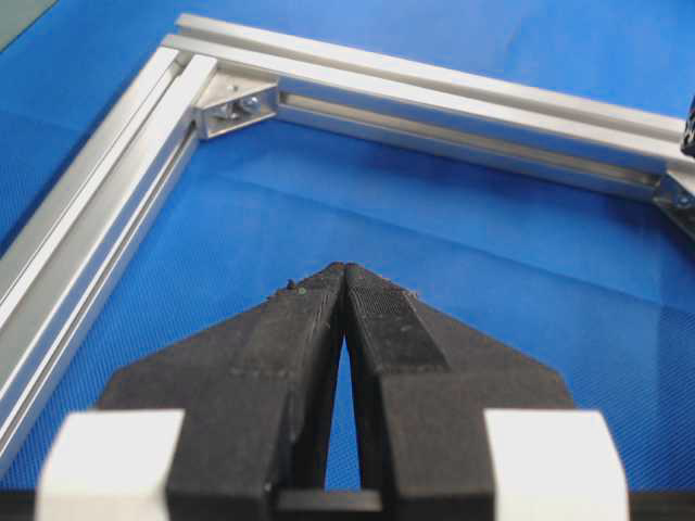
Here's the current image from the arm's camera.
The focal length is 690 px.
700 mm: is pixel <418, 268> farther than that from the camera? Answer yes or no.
no
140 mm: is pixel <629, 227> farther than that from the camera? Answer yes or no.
yes
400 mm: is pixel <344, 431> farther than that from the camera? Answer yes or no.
no
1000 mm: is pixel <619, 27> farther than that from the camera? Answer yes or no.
no
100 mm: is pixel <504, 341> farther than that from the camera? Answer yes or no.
yes
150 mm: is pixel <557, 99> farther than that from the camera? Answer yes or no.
yes
